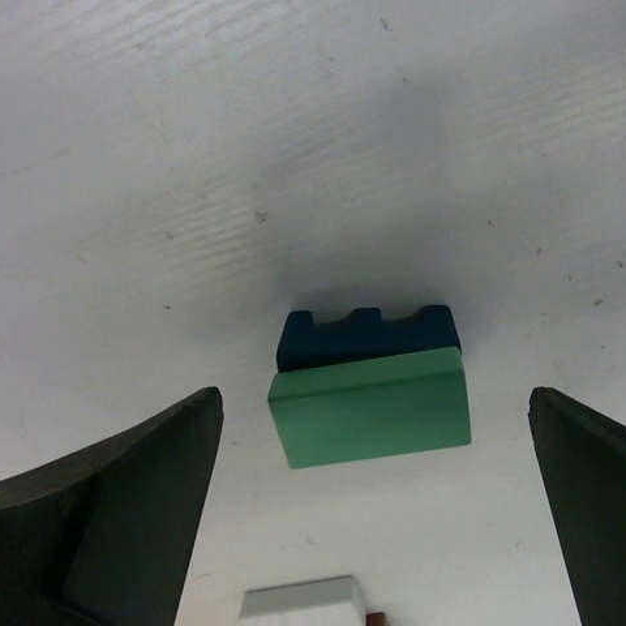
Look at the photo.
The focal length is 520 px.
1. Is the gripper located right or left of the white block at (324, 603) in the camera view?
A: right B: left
A
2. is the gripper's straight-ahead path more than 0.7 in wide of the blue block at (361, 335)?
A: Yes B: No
B
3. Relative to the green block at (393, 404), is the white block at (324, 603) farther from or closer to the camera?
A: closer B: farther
B
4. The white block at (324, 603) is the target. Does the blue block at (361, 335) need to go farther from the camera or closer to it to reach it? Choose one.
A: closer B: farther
B
